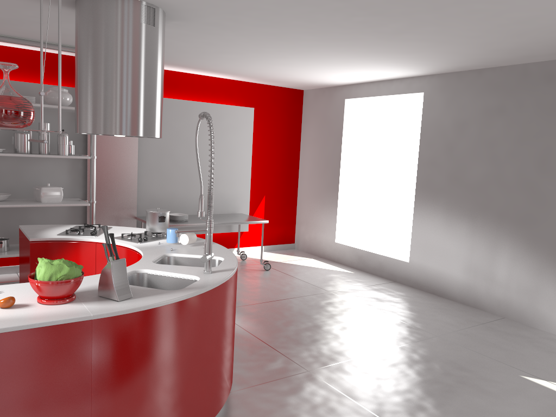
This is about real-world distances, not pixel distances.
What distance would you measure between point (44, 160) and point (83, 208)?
2.29 feet

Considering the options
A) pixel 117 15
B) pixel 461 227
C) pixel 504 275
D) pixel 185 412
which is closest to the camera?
pixel 185 412

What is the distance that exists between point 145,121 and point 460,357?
312cm

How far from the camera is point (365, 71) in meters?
5.77

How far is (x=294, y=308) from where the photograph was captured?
16.3ft

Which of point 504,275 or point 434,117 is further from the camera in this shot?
point 434,117

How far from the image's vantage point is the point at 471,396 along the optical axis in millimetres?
3311

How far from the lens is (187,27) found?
13.4ft

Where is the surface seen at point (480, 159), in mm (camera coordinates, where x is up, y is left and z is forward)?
(532, -2197, 5215)

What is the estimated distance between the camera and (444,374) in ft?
11.9

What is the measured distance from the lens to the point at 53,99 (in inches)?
200

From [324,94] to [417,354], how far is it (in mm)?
4472

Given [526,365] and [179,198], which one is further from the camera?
[179,198]

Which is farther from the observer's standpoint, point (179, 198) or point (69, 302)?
point (179, 198)

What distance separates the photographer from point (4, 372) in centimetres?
184

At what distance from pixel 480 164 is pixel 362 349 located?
254cm

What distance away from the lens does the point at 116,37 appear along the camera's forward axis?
3.35 m

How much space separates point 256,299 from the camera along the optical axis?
17.0 ft

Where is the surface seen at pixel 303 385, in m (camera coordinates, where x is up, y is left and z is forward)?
(-1.23, -0.18, 3.33)

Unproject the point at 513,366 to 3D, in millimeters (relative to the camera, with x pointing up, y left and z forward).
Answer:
(-1257, -1876, 3838)

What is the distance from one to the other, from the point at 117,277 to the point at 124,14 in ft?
6.72

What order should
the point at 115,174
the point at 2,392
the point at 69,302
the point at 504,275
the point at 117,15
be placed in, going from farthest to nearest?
the point at 115,174 > the point at 504,275 > the point at 117,15 > the point at 69,302 > the point at 2,392

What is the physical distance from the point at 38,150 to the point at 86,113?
1960 millimetres
